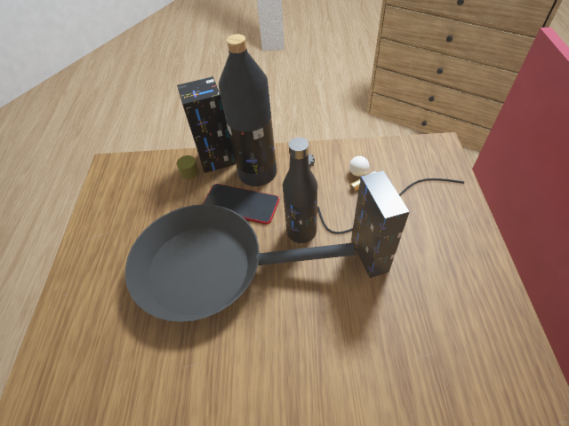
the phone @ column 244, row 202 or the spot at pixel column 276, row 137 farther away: spot at pixel column 276, row 137
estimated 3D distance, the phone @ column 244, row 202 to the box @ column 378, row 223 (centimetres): 32.2
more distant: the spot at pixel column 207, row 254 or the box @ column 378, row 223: spot at pixel column 207, row 254
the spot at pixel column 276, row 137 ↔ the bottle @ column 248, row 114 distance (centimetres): 155.4
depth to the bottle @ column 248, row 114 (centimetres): 68.5
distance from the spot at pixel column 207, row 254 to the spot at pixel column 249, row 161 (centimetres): 20.3
